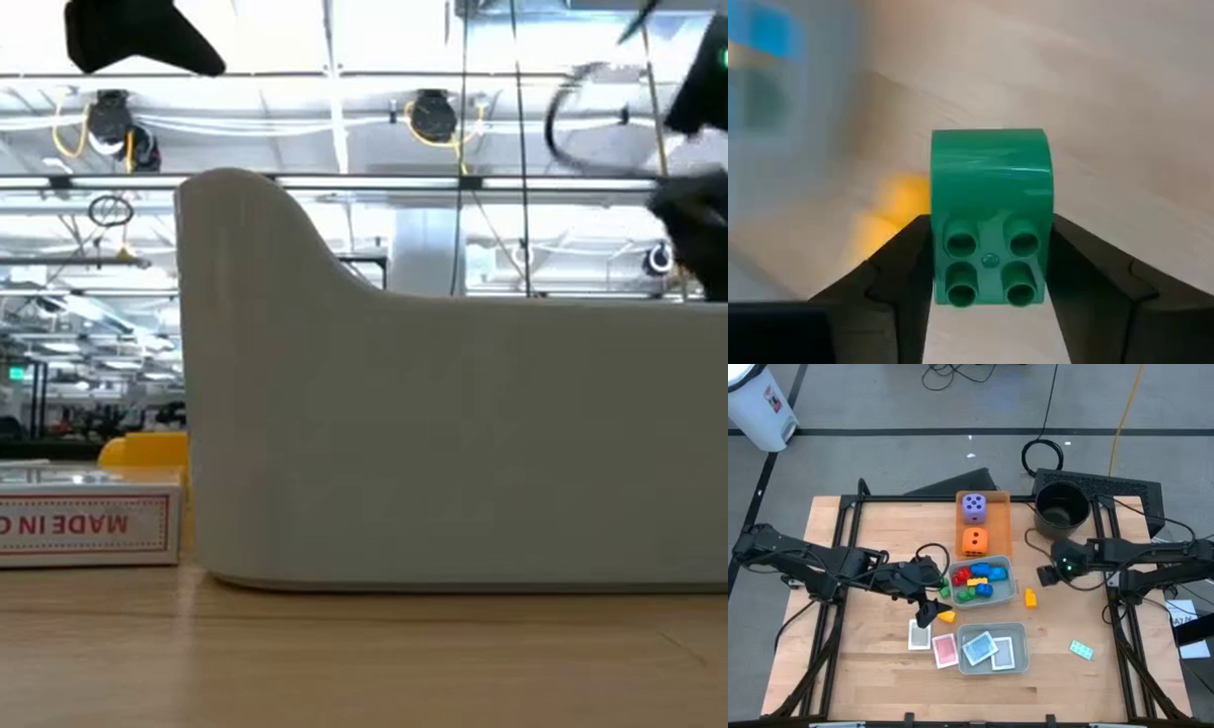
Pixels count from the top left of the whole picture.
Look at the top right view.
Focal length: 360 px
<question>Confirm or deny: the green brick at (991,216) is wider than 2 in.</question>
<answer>No.</answer>
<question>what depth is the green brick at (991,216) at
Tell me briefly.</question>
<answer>The green brick at (991,216) sits about 3.6 in away.</answer>
